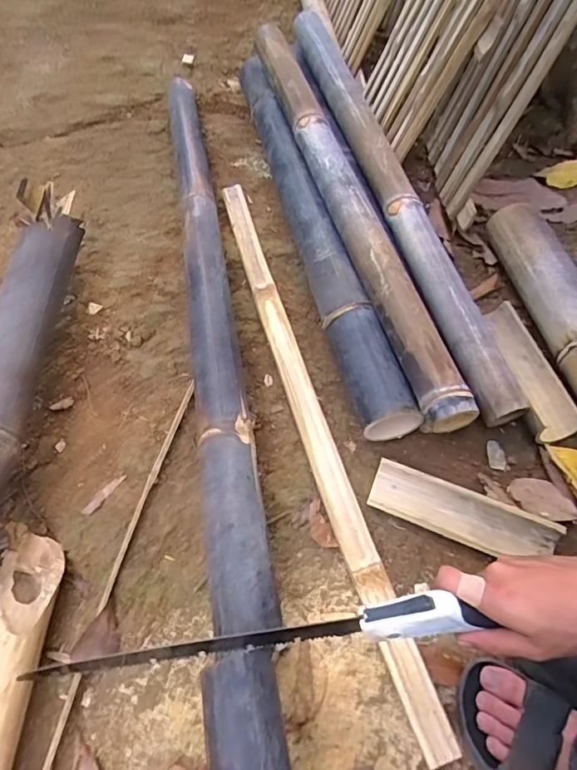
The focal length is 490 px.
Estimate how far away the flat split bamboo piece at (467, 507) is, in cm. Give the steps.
Edges: (372, 483), (554, 551)
Actual span ≈ 24.6 cm
Span in the image = √((554 - 372)² + (551 - 483)²) = 194 px
Depth = focal length · actual span / span in the image = 490 · 24.6 / 194 = 62.1 cm
